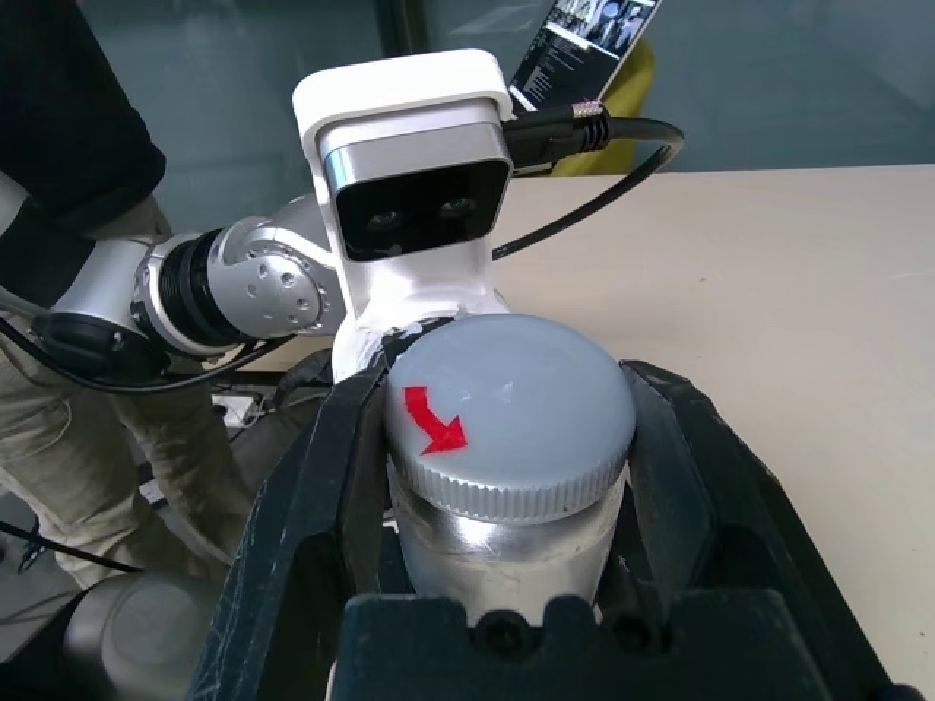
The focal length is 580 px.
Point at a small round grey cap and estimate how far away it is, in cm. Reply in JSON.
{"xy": [512, 416], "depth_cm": 11.3}
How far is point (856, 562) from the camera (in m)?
0.268
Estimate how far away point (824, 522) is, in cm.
28.7
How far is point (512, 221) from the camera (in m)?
0.603
